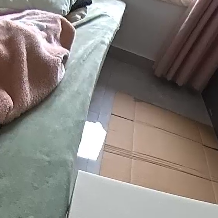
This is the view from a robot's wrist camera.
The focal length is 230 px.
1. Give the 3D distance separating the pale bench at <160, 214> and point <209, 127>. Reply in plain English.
Around 1.27 m, point to point.
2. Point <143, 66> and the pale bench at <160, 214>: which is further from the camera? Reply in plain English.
That would be point <143, 66>.
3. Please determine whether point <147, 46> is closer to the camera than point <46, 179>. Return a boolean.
false
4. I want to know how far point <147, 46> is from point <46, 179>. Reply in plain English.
Around 1.53 m.
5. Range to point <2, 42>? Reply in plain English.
Maybe 0.37 m.
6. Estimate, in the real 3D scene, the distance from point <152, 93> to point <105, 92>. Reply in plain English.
Best guess: 0.33 m.
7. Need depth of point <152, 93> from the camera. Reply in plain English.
Depth: 1.49 m.
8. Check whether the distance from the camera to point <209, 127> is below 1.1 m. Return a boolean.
false
